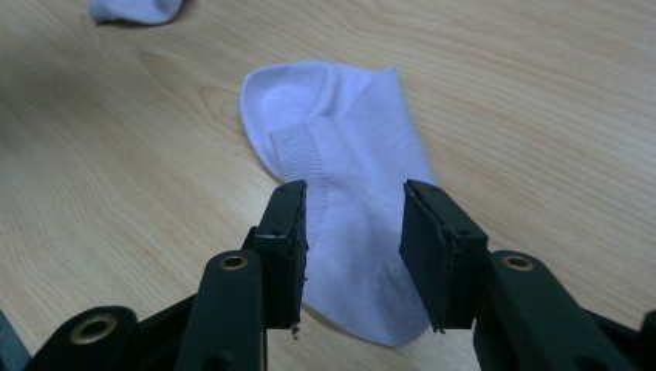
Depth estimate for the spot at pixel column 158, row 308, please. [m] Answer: Its depth is about 0.130m.
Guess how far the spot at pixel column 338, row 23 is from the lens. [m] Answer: The camera is 0.214m from the spot at pixel column 338, row 23.
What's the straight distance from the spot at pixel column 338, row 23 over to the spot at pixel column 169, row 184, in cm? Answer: I get 14.2cm.
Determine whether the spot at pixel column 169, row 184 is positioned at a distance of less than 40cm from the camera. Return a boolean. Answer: true
